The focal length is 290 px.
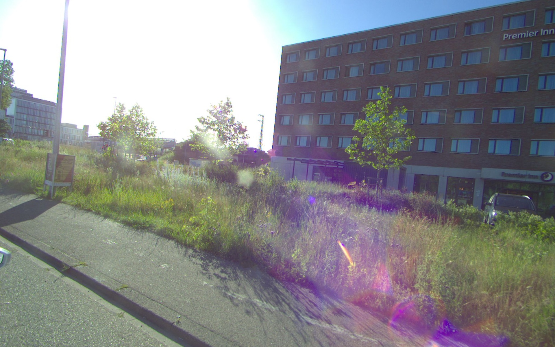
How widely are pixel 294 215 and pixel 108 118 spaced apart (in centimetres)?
2994

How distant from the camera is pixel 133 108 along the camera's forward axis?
926 inches

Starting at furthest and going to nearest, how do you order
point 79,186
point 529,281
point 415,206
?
point 415,206
point 79,186
point 529,281

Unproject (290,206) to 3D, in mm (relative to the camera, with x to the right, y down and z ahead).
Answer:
(395, 837, 9848)

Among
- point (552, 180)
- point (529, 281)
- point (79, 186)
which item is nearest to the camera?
point (529, 281)

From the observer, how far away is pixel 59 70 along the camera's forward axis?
822 cm

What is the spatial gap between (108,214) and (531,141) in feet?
115

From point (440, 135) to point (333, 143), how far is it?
41.0 feet

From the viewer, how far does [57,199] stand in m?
7.96

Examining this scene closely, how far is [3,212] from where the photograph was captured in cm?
608

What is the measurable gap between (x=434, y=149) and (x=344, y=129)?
1082 centimetres

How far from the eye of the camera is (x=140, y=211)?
25.1ft

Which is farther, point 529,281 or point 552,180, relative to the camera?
point 552,180

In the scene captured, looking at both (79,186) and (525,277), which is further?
(79,186)

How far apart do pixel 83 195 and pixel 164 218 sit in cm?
410

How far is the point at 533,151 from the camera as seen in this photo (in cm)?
2713

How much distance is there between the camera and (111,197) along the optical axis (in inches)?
312

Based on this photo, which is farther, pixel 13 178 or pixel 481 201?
pixel 481 201

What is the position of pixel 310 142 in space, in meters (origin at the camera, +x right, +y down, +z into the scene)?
(4.38, -5.28, 39.92)

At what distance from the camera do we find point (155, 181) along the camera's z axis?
1203 centimetres

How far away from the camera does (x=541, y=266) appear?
17.6ft

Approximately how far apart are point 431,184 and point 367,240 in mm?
30351

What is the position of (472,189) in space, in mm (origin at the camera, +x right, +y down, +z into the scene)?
(20064, 811, 29582)
